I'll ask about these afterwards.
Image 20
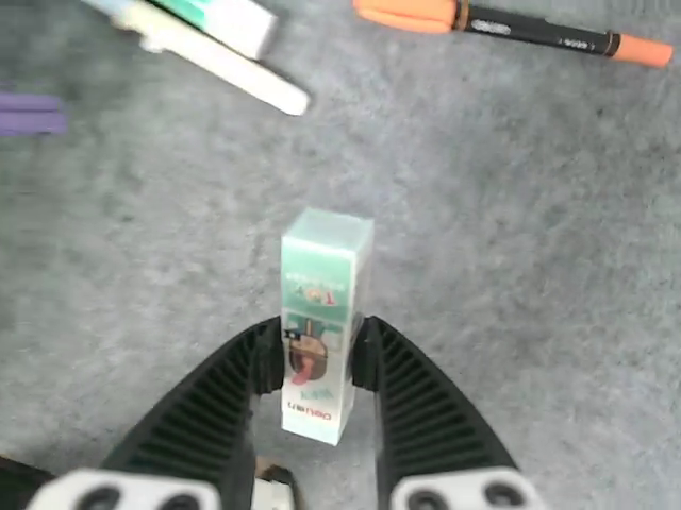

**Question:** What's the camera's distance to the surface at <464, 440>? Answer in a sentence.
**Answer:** From the look of it, the surface at <464, 440> is 0.087 m from the camera.

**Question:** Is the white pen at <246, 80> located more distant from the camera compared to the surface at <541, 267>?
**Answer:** Nope.

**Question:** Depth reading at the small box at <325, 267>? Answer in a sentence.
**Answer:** Seen from the camera, the small box at <325, 267> lies at a depth of 0.110 m.

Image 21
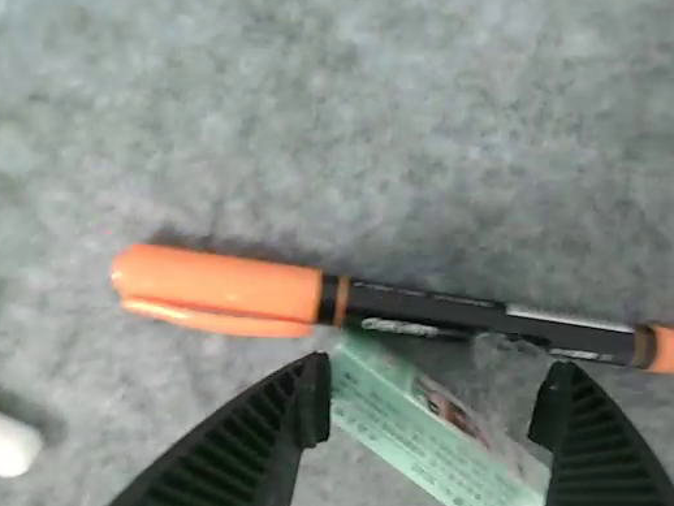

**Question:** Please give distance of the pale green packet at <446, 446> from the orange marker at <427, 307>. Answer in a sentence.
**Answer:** The Euclidean distance from the pale green packet at <446, 446> to the orange marker at <427, 307> measures 0.030 m.

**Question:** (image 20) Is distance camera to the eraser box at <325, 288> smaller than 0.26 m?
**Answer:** Yep.

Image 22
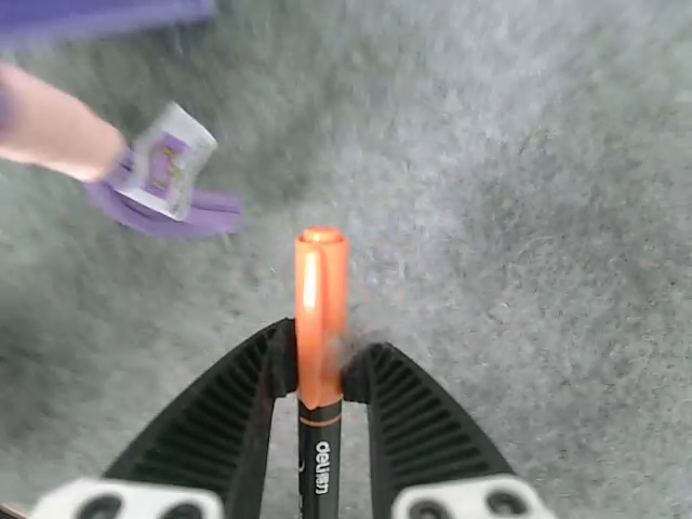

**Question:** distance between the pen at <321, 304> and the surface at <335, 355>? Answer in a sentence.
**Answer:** The distance of the pen at <321, 304> from the surface at <335, 355> is about 0.014 m.

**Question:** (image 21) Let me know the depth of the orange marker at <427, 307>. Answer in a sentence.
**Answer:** The orange marker at <427, 307> appears at a camera distance of 0.121 m.

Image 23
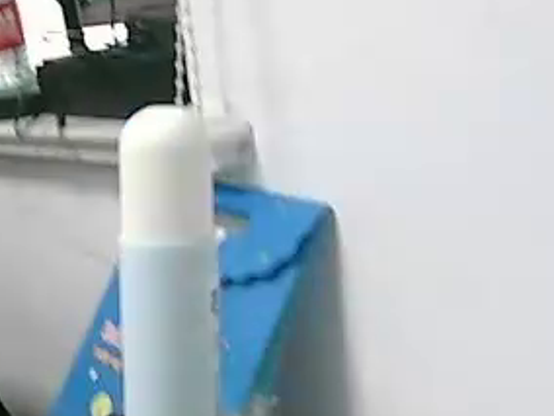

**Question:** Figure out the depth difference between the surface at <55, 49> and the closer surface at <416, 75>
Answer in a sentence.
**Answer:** The depth gap between the surface at <416, 75> and the farther surface at <55, 49> is 0.248 m.

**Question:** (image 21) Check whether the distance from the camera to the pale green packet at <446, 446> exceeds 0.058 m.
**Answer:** Yep.

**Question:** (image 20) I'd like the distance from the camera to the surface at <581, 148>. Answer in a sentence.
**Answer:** Measured from the camera, the surface at <581, 148> is 0.235 m away.

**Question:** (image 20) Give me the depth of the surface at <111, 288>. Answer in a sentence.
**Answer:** Seen from the camera, the surface at <111, 288> lies at a depth of 0.242 m.

